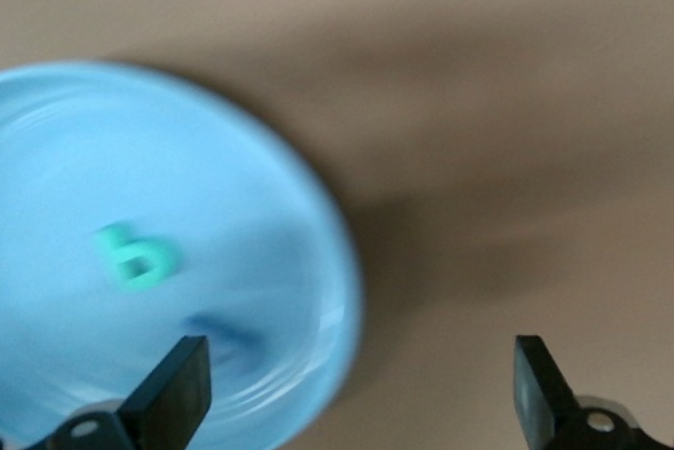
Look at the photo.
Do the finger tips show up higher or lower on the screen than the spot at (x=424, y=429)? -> In the photo, the finger tips appear higher than the spot at (x=424, y=429).
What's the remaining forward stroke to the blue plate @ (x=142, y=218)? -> 5.3 cm along the approach axis.
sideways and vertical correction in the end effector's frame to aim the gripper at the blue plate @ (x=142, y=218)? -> Go 9.6 cm left and 3.0 cm up.
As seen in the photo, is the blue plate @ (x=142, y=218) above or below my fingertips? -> In the photo, the blue plate @ (x=142, y=218) is above the fingertips.
